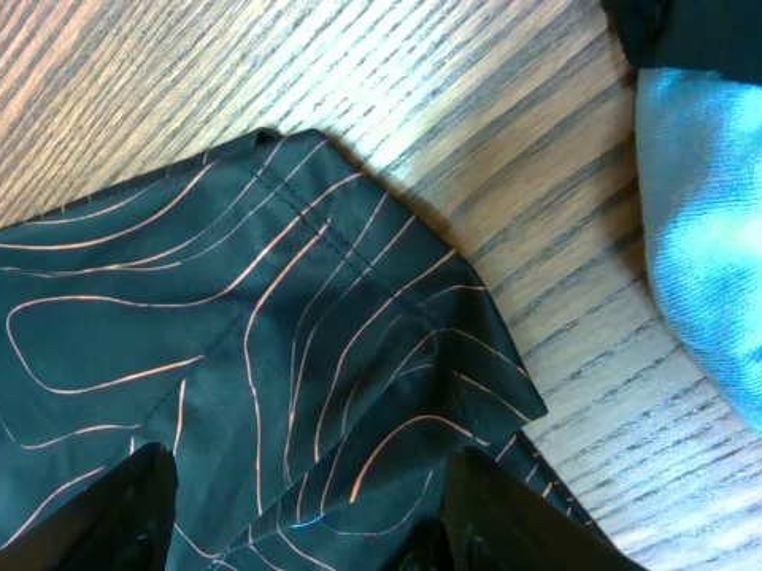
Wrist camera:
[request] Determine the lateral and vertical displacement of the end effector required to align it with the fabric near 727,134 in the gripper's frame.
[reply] Right by 79 millimeters, up by 57 millimeters.
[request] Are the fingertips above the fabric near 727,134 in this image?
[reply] No.
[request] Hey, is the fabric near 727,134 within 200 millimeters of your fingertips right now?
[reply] Yes.
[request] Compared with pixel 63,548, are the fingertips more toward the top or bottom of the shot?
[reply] Top.
